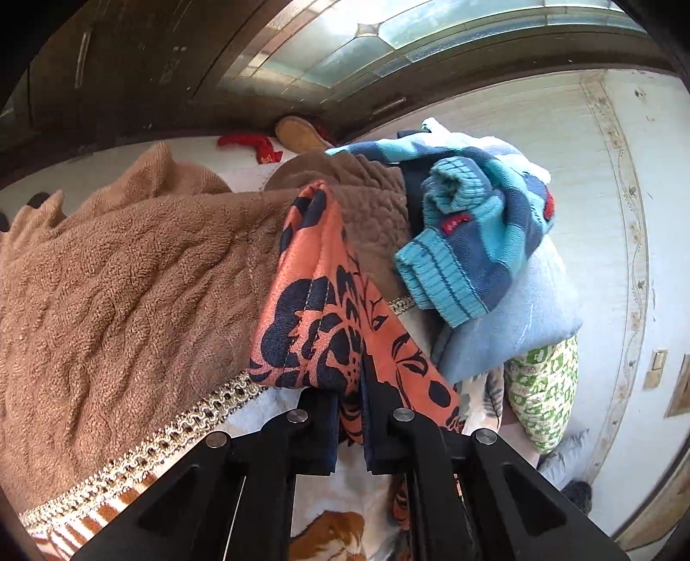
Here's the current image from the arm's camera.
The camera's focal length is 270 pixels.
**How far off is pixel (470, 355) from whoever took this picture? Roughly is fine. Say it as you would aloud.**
Twenty-five centimetres.

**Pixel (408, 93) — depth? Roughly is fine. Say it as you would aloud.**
Sixty-three centimetres.

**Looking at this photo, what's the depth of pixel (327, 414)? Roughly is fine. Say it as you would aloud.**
Nine centimetres.

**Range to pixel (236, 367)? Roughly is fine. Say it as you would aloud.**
Eleven centimetres.

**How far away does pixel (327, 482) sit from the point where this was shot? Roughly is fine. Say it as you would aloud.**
Fourteen centimetres.

